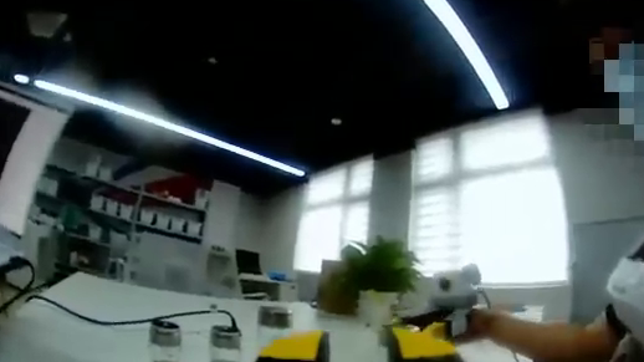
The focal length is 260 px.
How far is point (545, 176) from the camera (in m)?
2.000
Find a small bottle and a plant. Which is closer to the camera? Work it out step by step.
Small bottle: at (163, 332), depth ~ 22.5 cm
Plant: at (382, 266), depth ~ 109.3 cm
Compare the depths: 22.5 < 109.3
Answer: small bottle
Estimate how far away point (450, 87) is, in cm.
247.4
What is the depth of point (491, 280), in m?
2.185
